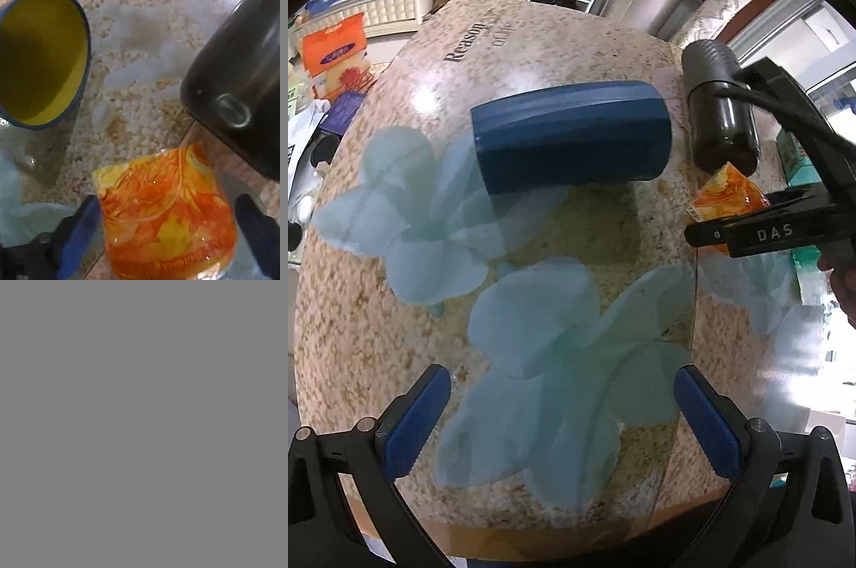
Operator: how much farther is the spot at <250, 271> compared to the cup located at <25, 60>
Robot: 2.7 cm.
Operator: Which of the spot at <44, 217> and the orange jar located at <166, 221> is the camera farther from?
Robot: The spot at <44, 217>.
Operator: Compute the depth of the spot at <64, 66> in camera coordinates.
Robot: 11.2 cm.
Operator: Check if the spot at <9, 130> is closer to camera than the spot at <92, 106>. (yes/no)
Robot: No.
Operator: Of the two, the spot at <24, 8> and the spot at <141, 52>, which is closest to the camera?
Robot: The spot at <24, 8>.
